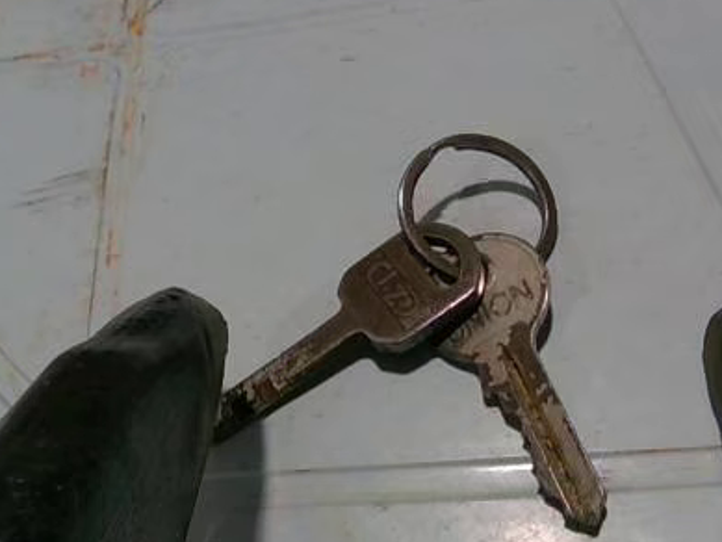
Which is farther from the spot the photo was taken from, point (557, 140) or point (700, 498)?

Point (557, 140) is farther.

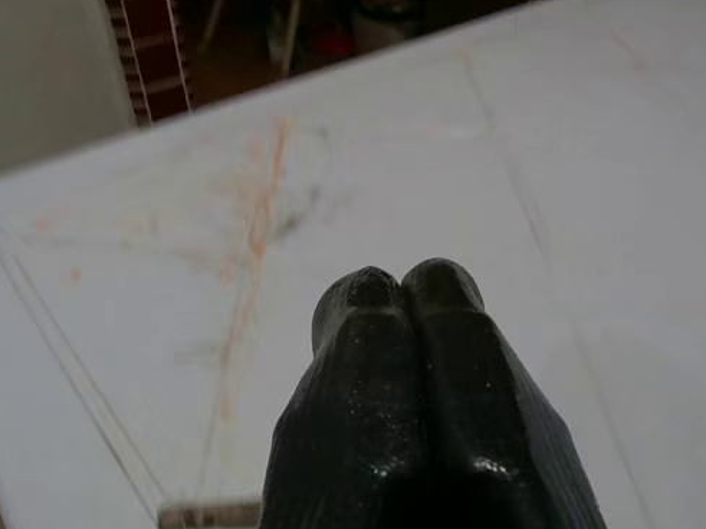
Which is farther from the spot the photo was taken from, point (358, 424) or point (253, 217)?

Point (253, 217) is farther.

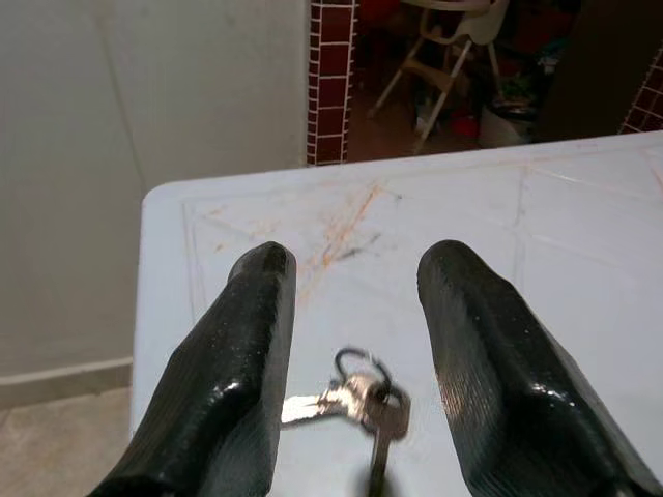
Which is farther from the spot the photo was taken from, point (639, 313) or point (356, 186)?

Point (356, 186) is farther.

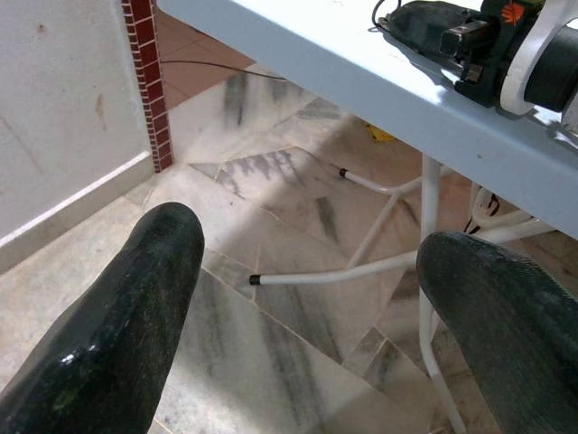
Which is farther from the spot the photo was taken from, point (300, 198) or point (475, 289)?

Point (300, 198) is farther.

